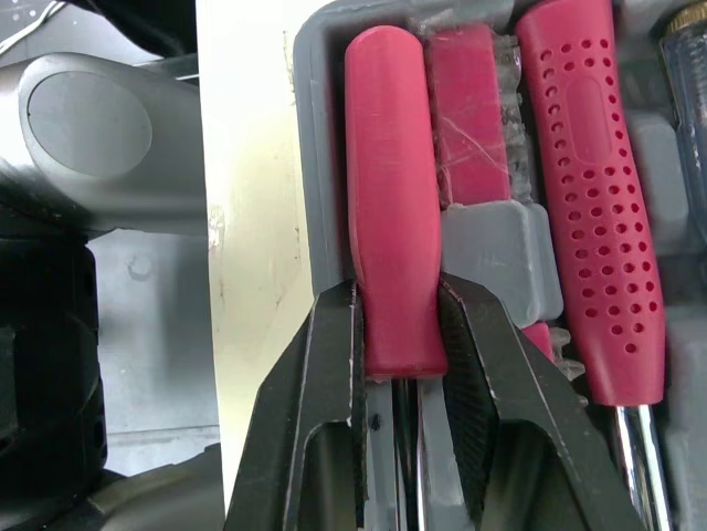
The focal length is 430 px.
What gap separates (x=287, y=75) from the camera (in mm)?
134

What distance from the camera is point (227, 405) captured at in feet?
0.420

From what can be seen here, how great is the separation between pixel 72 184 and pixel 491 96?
0.667 feet

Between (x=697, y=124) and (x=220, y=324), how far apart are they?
134mm

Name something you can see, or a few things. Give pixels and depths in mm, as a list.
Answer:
- grey clip (502, 250): 95 mm

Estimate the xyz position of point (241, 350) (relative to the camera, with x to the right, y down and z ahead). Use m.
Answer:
(-0.033, 0.025, 0.127)

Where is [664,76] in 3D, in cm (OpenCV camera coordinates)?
(7.4, -4.4, 10.0)

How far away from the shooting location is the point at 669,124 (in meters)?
0.100

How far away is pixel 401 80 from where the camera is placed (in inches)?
3.88

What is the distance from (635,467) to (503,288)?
0.049m

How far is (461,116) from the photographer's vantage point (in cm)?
10.0

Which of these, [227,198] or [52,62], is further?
[52,62]

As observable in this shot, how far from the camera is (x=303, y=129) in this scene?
4.17 inches

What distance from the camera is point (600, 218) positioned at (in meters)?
0.095

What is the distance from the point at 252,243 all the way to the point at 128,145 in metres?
0.138

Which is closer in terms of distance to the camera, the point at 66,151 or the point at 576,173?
the point at 576,173

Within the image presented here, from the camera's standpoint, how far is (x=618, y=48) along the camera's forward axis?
103mm

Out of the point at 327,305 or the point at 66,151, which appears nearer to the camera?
the point at 327,305
